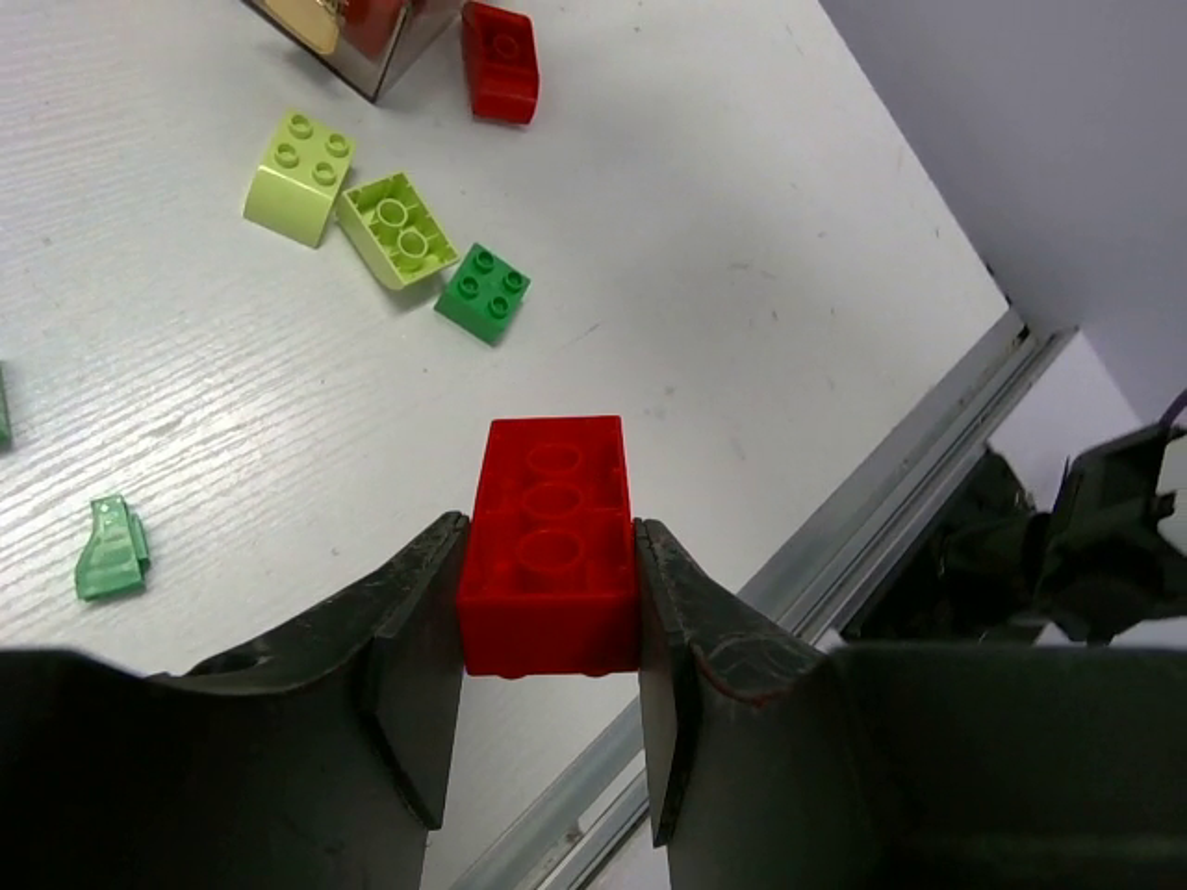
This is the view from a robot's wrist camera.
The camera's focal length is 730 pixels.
**Which is closest to the camera between the green brick at (299,180) and the red lego at (496,36)?**
Pretty sure it's the green brick.

**Does the dark green lego at (485,295) measure less than 5 cm from side to side?**
yes

**From the image, estimate how long the green brick at (299,180) really is.**
It's about 5.0 cm long.

**Please tell me the depth of the dark green lego at (485,295) as seen from the camera.**
Depth: 33.2 cm.

